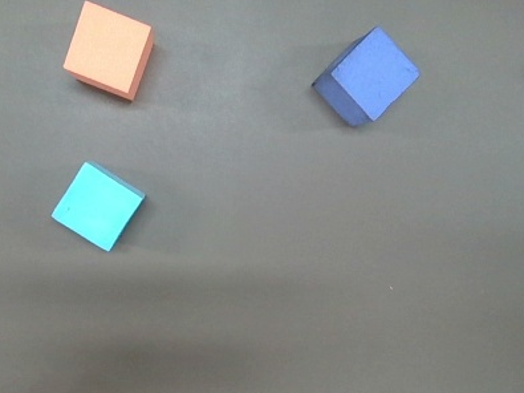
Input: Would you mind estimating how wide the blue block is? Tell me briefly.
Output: Best guess: 6.3 centimeters.
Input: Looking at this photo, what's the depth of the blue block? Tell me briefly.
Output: Roughly 46.5 centimeters from the viewpoint.
